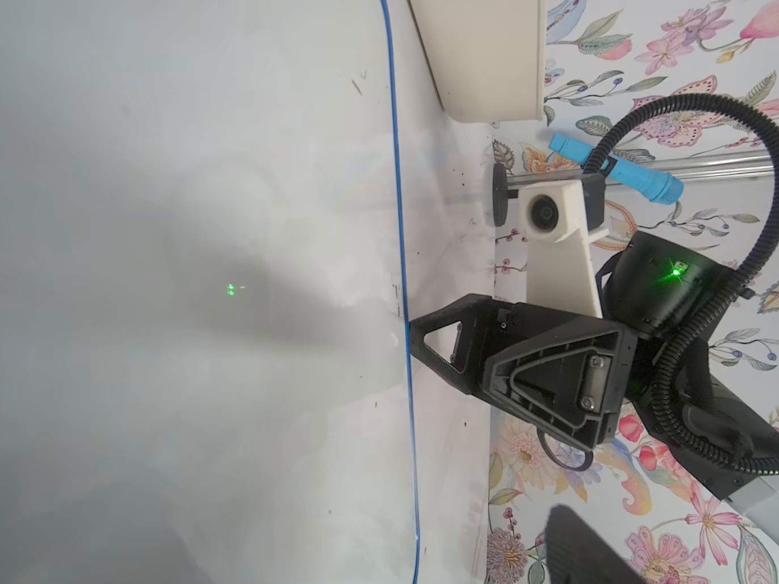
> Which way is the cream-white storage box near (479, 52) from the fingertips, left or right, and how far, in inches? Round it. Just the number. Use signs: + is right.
2
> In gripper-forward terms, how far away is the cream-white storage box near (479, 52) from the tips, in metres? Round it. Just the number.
0.24
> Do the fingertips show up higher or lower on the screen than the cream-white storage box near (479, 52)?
lower
